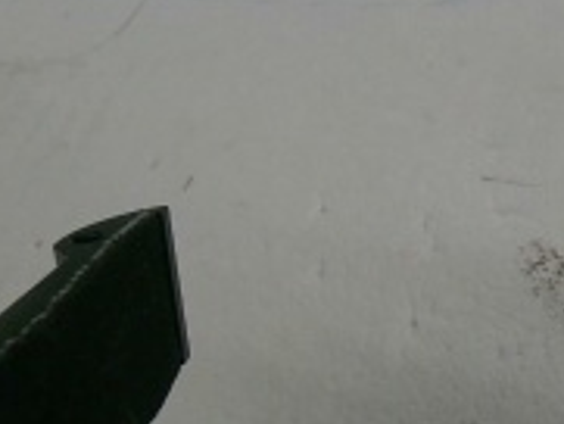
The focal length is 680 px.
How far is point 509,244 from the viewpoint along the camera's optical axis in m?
0.156

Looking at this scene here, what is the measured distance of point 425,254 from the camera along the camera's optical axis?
163 mm

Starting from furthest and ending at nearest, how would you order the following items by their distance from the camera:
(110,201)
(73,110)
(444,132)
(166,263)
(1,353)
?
(73,110)
(110,201)
(444,132)
(166,263)
(1,353)

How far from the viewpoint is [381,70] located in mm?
202

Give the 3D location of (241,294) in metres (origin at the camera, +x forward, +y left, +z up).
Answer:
(0.174, 0.009, -0.021)

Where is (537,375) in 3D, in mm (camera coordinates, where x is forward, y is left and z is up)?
(137, -54, -35)

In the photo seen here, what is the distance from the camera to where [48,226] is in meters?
0.210

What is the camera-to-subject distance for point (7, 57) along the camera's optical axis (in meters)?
0.264

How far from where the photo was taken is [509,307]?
0.484 feet

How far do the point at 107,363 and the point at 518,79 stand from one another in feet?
0.469

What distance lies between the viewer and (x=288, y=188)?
18.8 centimetres

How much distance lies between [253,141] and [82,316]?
0.129 m

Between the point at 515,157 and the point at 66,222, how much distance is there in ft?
0.416

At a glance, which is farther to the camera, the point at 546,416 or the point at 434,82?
the point at 434,82

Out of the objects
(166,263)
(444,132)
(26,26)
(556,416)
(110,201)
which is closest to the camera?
(166,263)

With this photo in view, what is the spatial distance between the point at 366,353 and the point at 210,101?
10.0 cm

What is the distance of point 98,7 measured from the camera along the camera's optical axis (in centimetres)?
26.5

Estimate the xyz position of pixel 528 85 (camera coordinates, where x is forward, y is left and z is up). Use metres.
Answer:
(0.180, -0.069, 0.036)

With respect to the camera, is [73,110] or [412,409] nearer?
[412,409]

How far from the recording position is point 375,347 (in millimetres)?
154

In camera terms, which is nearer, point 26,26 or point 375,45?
point 375,45

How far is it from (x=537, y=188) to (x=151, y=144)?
11.6 cm

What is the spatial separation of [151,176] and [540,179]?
11.1 centimetres
